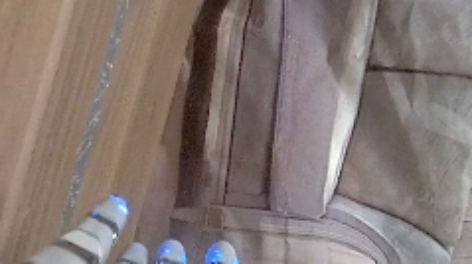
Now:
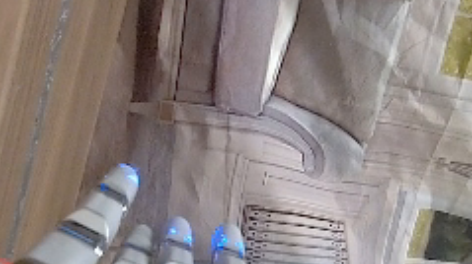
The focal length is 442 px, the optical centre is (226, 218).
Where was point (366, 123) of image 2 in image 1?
[450, 222]
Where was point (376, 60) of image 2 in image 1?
[457, 150]
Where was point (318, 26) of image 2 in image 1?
[385, 116]
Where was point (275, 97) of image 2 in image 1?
[339, 197]
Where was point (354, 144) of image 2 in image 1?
[437, 248]
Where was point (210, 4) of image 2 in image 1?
[262, 100]
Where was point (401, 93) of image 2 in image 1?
out of view
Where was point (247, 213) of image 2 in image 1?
out of view
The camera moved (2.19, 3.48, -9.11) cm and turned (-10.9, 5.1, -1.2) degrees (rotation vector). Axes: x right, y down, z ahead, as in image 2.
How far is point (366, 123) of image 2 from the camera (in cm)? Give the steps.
In image 1: (450, 222)
Lens distortion: small, but non-square pixels can throw off triangulation
Depth by eye ~ 63.8 cm
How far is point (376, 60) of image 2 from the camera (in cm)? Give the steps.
In image 1: (457, 150)
Lens distortion: small, but non-square pixels can throw off triangulation
Depth by eye ~ 60.7 cm
